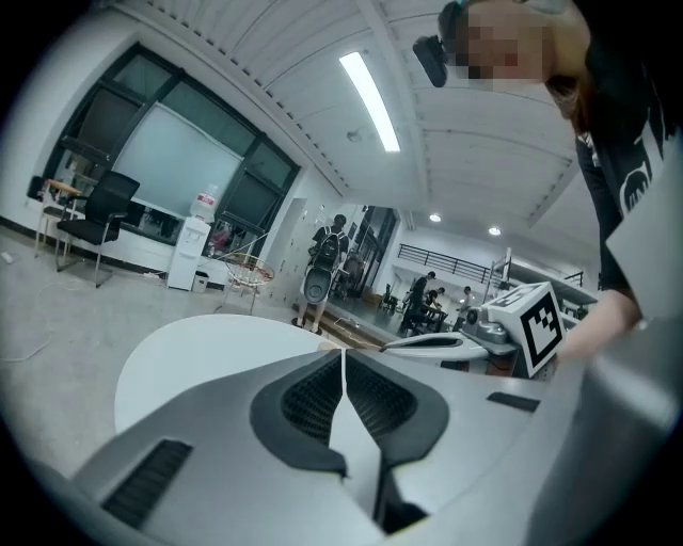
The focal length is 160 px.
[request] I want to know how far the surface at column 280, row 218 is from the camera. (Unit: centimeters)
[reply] 264.6 cm
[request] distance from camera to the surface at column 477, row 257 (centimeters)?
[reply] 461.2 cm
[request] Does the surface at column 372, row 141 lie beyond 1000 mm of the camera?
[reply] yes
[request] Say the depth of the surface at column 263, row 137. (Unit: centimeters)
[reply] 204.3 cm
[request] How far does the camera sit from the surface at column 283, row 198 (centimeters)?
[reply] 273.8 cm
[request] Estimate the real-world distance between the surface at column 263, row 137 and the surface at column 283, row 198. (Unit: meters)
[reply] 1.143 m
